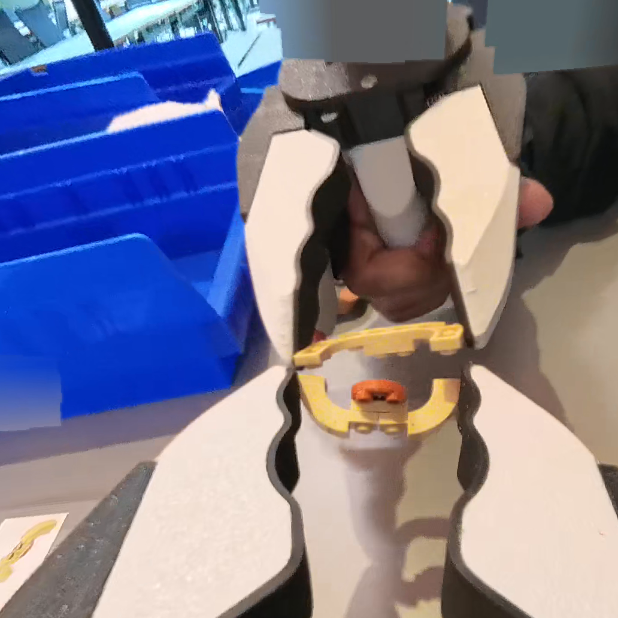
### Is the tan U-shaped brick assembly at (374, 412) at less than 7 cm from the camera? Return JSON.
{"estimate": false}

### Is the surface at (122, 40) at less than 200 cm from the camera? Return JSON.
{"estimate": false}

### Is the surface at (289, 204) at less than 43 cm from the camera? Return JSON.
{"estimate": true}

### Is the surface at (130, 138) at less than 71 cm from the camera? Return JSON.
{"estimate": true}

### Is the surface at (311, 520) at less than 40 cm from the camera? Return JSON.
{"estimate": true}

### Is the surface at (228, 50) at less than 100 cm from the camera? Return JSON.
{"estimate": false}

